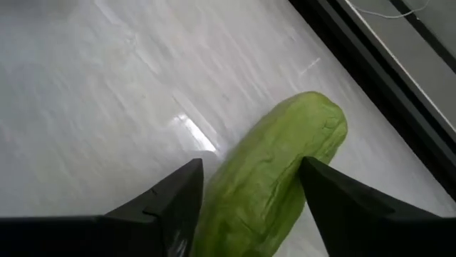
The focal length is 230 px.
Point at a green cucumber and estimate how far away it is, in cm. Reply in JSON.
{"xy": [278, 179], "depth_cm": 10.4}
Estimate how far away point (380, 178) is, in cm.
15.5
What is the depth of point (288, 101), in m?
0.119
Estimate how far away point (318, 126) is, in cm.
11.2
